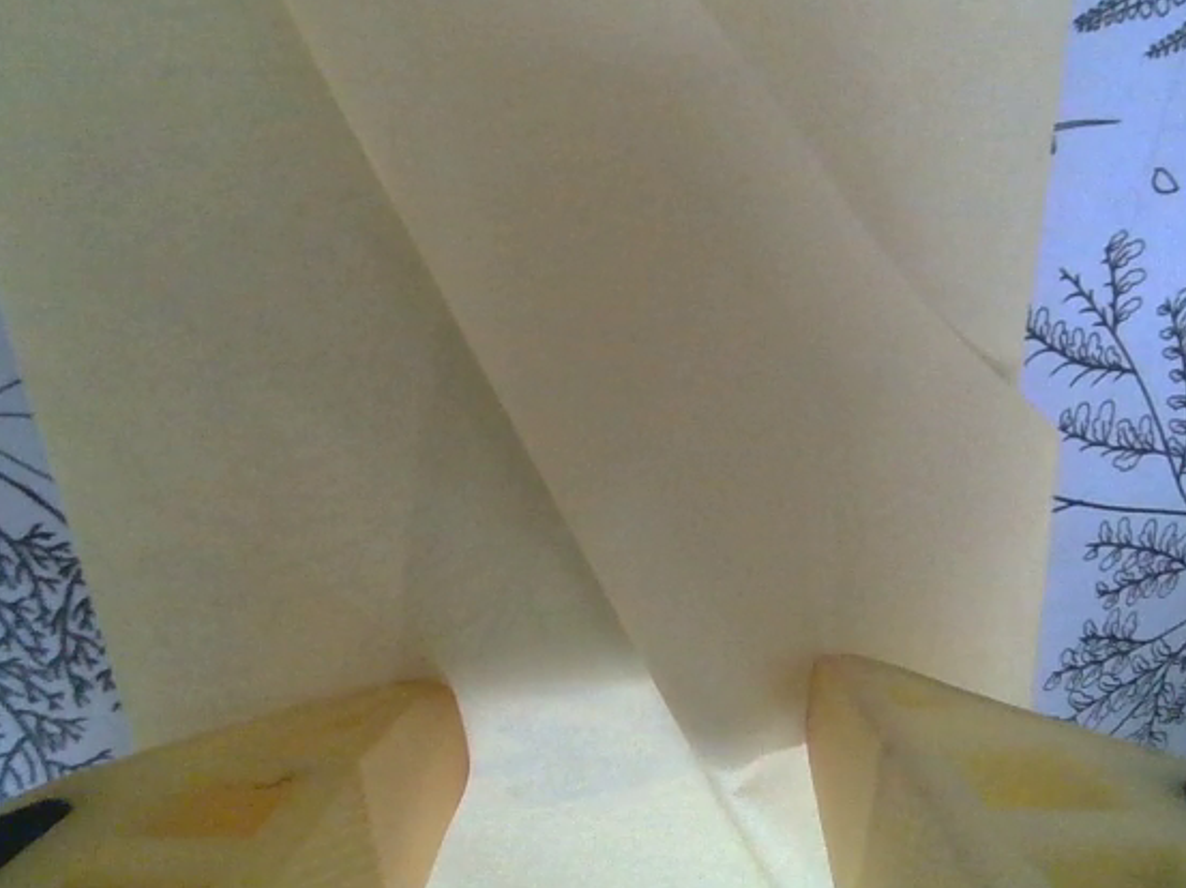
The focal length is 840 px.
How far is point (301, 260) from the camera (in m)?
0.07
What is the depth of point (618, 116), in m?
0.07
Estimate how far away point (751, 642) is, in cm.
9.8
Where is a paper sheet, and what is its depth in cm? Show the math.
Position in the image: (790, 470)
Endpoints: (35, 392), (1013, 392)
Apparent size = 1013 - 35 = 978 px
Actual size ≈ 10.0 cm
Distance from the camera = focal length * actual size / apparent size = 840 * 10.0 / 978 = 8.6 cm
